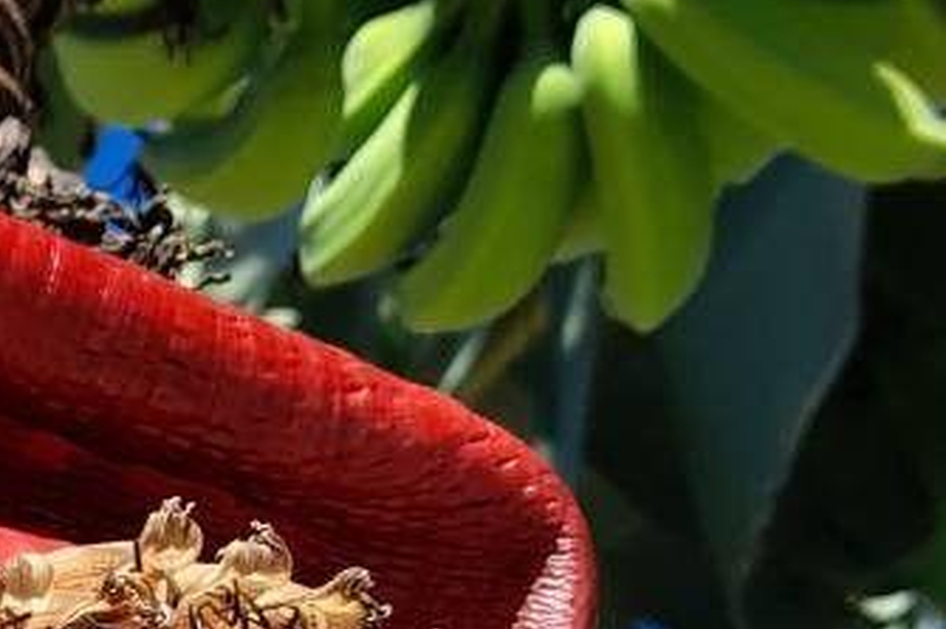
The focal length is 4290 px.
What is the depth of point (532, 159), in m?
1.369
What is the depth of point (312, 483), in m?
0.999
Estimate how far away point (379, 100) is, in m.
1.375
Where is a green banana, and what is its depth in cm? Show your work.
Position in the image: (642, 167)
Opposite edges: (617, 9), (665, 317)
Span in pixels = √((665 − 617)² + (317 − 9)²) = 312 px
True span ≈ 10.0 cm
Distance from the camera = focal length × true span / span in pixels = 4290 × 10.0 / 312 = 137.5 cm
